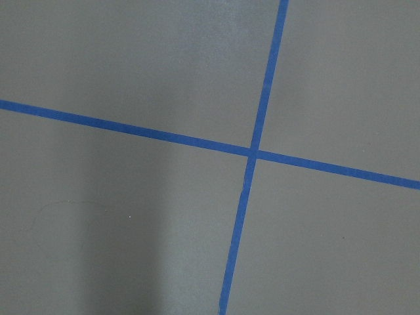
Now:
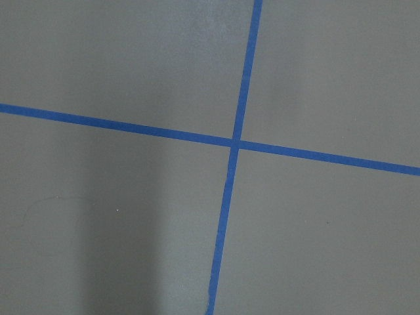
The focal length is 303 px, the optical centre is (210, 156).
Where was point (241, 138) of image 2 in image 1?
[260, 148]
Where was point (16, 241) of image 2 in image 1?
[24, 245]
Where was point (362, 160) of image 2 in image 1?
[382, 175]
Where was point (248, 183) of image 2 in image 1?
[264, 194]
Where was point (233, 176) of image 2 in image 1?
[250, 186]
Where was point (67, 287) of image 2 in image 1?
[75, 293]
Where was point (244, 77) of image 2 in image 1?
[265, 85]
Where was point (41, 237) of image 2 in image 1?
[50, 242]
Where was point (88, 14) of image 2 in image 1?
[106, 13]
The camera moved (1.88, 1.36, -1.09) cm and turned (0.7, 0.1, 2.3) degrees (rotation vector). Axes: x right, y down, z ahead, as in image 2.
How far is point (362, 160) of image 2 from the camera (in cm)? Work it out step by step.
Match in image 1: (382, 175)
Lens distortion: small
With the camera's turn undone = (382, 175) rotated by (-0.7, -0.1, -2.3) degrees = (382, 172)
Shift in x = 382 - 362 = 20 px
Pixels from centre = 382 - 210 = 172 px
Depth = (focal length · move right - pixels from centre · move ahead) / shift = (303 · 1.88 - 172 · (-1.09)) / 20 = (569.64 - (-187.48)) / 20 = 757.12 / 20 = 37.9 cm
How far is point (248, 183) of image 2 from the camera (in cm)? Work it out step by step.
Match in image 1: (264, 194)
Lens distortion: small
With the camera's turn undone = (264, 194) rotated by (-0.7, -0.1, -2.3) degrees = (265, 196)
Shift in x = 265 - 248 = 17 px
Pixels from centre = 265 - 210 = 55 px
Depth = (focal length · move right - pixels from centre · move ahead) / shift = (303 · 1.88 - 55 · (-1.09)) / 17 = (569.64 - (-59.95)) / 17 = 629.59 / 17 = 37.0 cm
